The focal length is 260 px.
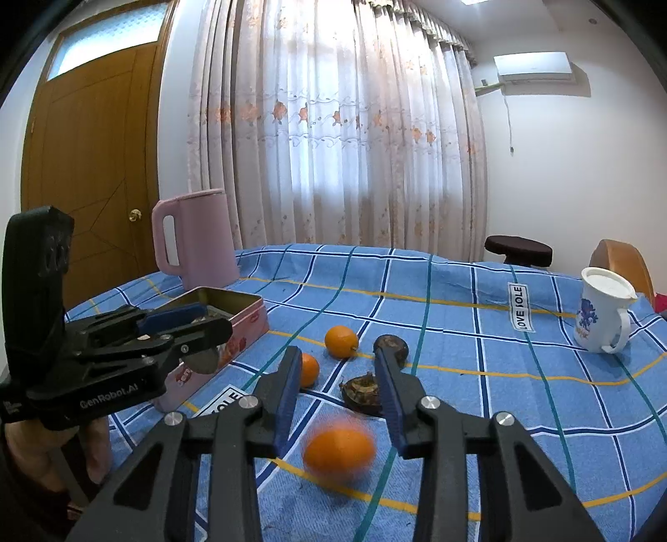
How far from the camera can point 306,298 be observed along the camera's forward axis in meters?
0.443

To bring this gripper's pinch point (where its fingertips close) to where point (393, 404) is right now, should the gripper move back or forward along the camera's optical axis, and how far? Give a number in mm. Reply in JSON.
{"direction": "back", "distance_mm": 48}

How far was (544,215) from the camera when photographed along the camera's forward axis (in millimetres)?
1692

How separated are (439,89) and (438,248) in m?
1.388

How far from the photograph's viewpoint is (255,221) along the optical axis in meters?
1.126

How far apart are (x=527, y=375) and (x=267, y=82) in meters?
1.450

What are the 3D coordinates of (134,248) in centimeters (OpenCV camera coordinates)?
(-93.8, -18.0, 90.3)

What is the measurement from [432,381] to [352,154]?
1.372 meters

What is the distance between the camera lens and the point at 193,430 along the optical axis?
0.063 meters

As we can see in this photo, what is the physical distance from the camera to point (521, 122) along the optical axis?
1.545 metres

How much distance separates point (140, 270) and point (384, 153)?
4.897ft

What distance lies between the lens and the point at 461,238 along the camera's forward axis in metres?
1.994

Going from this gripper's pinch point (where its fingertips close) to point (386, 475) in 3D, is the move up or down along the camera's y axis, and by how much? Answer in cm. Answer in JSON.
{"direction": "down", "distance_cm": 9.6}

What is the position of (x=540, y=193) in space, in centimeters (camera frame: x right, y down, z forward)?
(185.8, -85.2, 166.6)

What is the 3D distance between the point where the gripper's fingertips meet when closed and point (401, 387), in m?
0.048

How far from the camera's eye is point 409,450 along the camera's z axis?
0.063 meters

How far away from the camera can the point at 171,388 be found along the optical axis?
19.7 cm

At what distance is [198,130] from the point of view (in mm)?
821

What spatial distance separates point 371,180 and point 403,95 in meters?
0.697

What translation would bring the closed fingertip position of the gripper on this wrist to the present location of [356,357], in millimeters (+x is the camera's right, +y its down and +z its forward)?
(21, 42, 152)

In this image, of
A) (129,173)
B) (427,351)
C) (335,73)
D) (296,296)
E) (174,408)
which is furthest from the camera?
(335,73)

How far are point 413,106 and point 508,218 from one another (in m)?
1.404

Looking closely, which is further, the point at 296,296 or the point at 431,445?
the point at 296,296

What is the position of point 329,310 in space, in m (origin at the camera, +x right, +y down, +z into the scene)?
(-0.011, 0.036, 0.395)

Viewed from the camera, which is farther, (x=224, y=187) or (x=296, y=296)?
(x=224, y=187)

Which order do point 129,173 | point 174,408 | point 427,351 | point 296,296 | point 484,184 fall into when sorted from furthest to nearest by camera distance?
point 484,184 > point 129,173 > point 296,296 > point 427,351 > point 174,408

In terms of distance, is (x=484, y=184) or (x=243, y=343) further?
(x=484, y=184)
